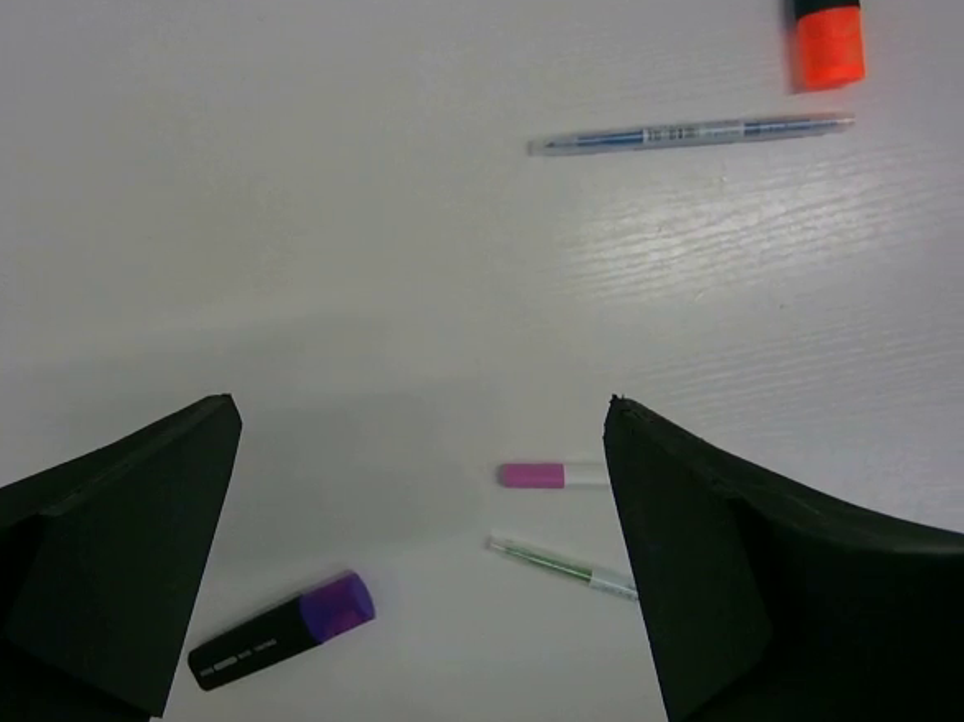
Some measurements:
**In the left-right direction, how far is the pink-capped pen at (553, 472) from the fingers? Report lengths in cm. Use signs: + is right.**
+6.3

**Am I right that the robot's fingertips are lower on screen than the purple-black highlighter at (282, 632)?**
no

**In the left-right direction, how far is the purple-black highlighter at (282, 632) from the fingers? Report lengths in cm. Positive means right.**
-7.7

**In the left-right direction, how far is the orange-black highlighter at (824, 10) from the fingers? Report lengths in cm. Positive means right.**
+18.5

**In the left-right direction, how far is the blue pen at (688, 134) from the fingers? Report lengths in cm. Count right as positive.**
+12.9

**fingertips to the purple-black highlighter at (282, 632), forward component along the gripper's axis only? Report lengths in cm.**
1.3

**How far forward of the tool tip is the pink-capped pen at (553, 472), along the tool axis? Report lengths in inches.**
2.9

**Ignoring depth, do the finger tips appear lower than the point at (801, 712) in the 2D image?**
no

